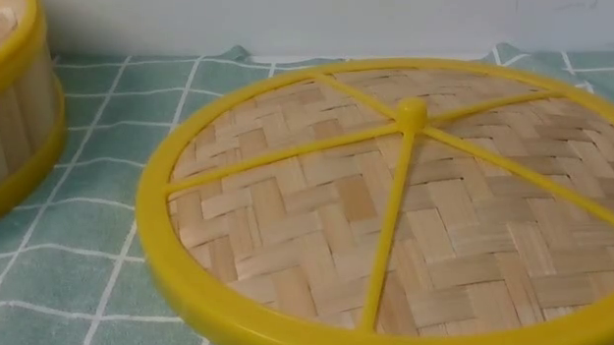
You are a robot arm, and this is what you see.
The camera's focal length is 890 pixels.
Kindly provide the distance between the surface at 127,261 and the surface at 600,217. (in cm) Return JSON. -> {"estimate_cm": 20.6}
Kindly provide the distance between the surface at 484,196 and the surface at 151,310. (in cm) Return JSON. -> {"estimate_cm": 14.8}
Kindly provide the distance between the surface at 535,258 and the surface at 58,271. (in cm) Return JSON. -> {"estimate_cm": 20.3}
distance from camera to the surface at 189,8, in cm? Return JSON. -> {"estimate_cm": 56.8}
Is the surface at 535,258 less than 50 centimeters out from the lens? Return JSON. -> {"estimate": true}
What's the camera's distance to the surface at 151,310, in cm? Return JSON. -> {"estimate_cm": 37.0}
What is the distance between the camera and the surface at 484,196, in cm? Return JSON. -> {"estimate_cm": 37.6}
